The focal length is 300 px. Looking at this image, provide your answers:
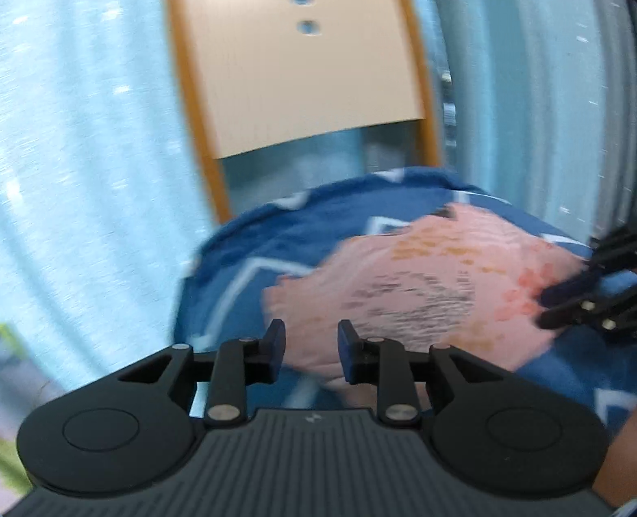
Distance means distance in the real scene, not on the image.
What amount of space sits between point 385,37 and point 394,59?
41mm

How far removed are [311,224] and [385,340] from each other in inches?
11.02

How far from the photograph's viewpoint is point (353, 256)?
0.28 m

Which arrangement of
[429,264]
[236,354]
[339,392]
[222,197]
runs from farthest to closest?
1. [222,197]
2. [429,264]
3. [339,392]
4. [236,354]

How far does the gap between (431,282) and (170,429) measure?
22.7 centimetres

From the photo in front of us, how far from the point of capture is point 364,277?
257mm

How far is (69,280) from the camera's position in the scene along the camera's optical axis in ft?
1.01

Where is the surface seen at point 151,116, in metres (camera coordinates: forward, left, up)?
(0.342, 0.226, 0.193)

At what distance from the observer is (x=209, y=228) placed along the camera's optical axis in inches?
18.19

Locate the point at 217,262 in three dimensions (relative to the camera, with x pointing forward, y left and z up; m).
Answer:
(0.361, 0.123, -0.005)

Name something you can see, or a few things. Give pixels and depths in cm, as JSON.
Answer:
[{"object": "pink garment", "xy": [432, 294], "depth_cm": 23.1}]

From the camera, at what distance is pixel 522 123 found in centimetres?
43.0

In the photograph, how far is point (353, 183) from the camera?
422 millimetres

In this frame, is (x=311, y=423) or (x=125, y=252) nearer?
(x=311, y=423)

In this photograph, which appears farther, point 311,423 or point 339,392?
point 339,392

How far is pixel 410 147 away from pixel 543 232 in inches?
10.82

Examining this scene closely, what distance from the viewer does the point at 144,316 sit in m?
0.41

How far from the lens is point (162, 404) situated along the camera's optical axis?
0.197 feet
